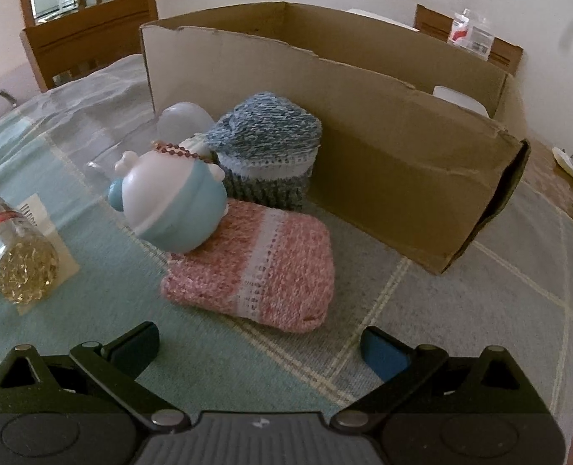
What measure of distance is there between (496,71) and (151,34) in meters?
0.323

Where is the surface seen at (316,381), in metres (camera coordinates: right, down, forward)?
(0.015, 0.069, 0.134)

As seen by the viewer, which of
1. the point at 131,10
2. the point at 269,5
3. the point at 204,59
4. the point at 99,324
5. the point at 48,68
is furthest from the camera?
the point at 131,10

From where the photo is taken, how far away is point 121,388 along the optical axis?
0.195ft

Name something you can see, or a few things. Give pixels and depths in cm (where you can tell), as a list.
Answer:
- clear overturned cup [183, 120]
- blue knit pouch [267, 155]: 15.1 cm
- cardboard box [397, 169]: 15.5 cm

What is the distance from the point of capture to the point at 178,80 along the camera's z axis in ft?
0.706

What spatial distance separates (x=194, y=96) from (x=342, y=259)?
16.2 cm

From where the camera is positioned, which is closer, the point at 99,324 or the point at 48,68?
the point at 99,324

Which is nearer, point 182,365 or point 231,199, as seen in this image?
point 182,365

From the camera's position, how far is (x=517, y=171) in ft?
0.379

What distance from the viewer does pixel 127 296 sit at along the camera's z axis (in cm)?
15.5

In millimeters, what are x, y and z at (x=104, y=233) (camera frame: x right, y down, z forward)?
(-122, -1, 185)

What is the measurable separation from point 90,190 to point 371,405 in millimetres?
243

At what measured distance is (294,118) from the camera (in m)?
0.144

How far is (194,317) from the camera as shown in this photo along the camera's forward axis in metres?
0.151

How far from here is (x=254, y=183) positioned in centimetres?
16.4

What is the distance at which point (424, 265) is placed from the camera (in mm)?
184

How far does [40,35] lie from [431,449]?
0.861 metres
